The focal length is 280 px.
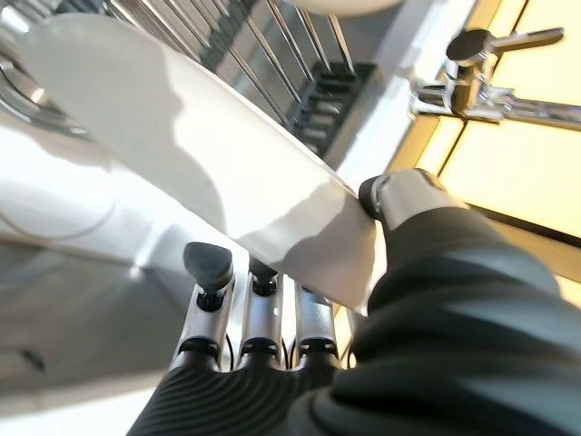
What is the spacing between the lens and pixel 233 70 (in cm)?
26.2

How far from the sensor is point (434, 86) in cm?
31.7

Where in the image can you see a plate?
[191,163]

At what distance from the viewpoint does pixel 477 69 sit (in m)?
0.26

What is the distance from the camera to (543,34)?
0.734 feet

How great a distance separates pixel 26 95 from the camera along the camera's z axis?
0.26m
